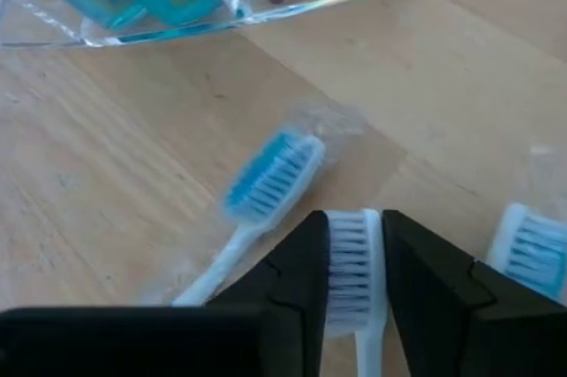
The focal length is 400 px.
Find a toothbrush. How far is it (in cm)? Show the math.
Position in the image: (356, 276)
Endpoints: (355, 344), (357, 211)
Span in pixels = √((357 - 355)² + (344 - 211)²) = 133 px
Real span ≈ 3.4 cm
Depth = focal length × real span / span in pixels = 400 × 3.4 / 133 = 10.2 cm
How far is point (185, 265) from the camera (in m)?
0.119
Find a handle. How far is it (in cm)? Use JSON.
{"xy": [194, 296], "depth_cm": 11.3}
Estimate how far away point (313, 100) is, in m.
0.120
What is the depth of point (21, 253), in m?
0.138
